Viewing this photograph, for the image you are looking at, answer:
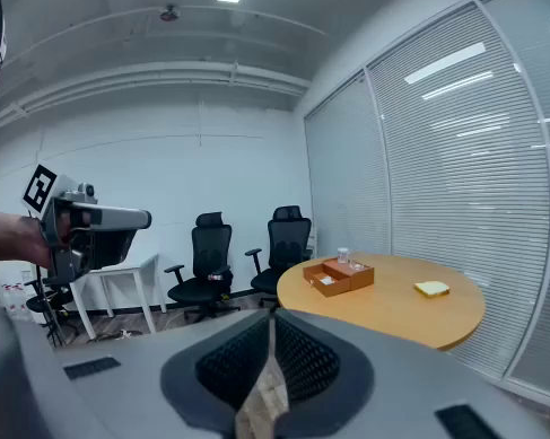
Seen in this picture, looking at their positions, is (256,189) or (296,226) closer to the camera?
(296,226)

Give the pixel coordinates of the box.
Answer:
(340, 275)

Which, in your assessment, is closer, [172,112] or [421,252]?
[421,252]

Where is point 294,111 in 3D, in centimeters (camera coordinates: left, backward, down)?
(-28.3, -230.2, -161.7)

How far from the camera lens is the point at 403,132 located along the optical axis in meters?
0.986

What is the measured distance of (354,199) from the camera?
1.541 metres

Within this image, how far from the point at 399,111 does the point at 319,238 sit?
160.2 cm

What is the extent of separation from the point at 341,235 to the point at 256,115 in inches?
75.88

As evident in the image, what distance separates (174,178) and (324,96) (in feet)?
6.457

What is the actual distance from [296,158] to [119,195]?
2340 millimetres

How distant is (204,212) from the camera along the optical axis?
195.5cm

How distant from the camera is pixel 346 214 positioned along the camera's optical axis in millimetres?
1656

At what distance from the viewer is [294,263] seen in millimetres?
1801

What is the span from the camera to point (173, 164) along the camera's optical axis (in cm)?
182.7

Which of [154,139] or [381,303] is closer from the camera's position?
[381,303]

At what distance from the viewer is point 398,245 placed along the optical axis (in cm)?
113.5

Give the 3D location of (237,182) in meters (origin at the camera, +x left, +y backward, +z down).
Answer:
(0.464, -2.080, -0.468)

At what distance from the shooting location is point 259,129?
217.5 cm
